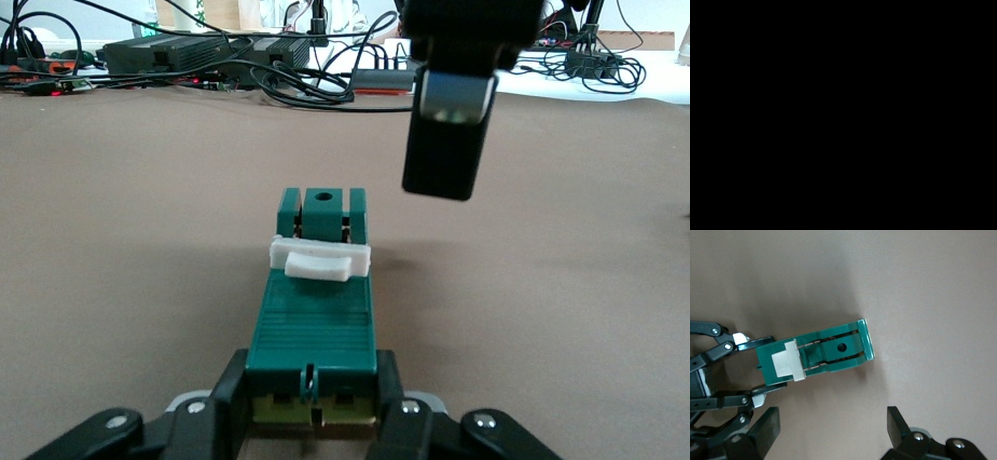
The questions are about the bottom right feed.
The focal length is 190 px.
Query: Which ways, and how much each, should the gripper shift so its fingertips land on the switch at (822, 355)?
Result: 1.2 cm to the left, 4.7 cm up and 2.9 cm forward
